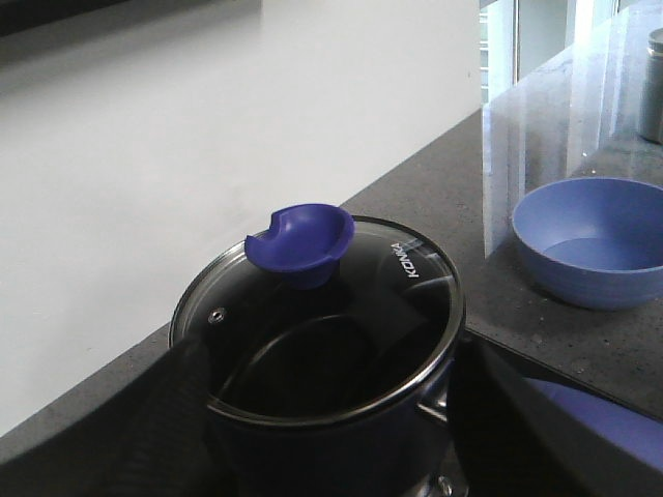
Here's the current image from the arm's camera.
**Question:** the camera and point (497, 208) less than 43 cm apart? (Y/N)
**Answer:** N

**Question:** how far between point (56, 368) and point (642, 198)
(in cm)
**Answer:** 55.7

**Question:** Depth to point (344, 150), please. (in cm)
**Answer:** 65.9

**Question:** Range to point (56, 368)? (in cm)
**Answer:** 46.6

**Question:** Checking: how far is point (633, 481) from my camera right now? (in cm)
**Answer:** 6.5

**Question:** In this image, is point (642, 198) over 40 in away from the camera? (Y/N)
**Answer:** N

